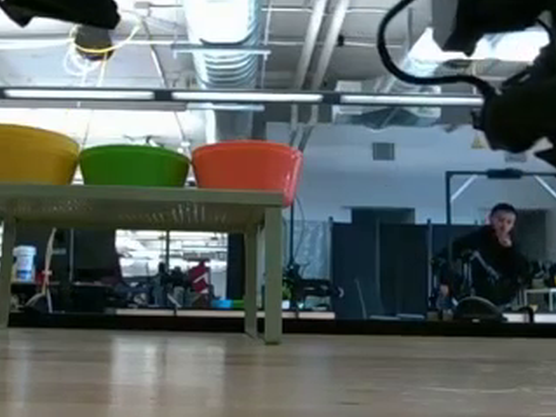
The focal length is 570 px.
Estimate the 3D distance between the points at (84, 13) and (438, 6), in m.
0.247
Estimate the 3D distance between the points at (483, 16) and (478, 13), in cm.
0.5
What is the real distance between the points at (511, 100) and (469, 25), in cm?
7.5
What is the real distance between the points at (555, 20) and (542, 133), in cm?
8.7
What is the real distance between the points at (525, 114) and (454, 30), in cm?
9.1
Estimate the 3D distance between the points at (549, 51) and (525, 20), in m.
0.030
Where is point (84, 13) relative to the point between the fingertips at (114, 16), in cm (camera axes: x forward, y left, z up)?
0.8, 2.1, 0.5
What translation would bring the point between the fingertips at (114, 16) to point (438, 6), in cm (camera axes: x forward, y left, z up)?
3.9, -22.3, 2.3
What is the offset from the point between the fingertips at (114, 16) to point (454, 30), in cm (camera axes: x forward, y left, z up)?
2.4, -22.9, 0.0
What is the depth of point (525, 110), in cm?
33.7
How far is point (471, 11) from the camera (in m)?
0.378
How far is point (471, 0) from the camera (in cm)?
37.3
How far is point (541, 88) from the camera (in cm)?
32.9
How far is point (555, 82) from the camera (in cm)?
32.3
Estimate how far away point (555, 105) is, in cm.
32.3
